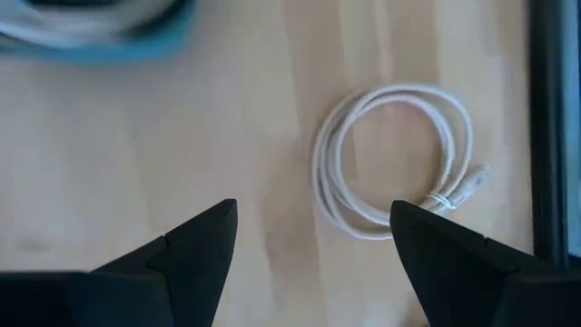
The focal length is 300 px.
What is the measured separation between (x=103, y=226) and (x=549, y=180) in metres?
0.430

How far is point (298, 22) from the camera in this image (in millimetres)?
254

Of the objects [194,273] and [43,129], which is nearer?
[194,273]

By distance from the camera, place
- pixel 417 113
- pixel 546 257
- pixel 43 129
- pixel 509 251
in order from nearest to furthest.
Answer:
pixel 509 251 < pixel 43 129 < pixel 417 113 < pixel 546 257

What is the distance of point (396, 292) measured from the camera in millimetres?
298

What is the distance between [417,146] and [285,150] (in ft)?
0.424

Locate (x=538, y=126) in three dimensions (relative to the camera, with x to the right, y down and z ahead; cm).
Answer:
(25.7, -3.6, 30.0)

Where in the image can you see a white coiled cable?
[390,164]

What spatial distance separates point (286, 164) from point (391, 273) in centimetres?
15.5

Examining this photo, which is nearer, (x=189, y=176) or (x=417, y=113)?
(x=189, y=176)

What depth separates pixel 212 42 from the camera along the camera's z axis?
9.59 inches

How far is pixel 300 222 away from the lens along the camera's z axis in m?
0.273

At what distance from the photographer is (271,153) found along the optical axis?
262 mm

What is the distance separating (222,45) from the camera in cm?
24.5

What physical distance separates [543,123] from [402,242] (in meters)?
0.304

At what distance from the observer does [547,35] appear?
28.2 cm

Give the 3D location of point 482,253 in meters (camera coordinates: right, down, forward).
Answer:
(0.044, 0.021, 0.067)

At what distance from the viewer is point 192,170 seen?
0.251m
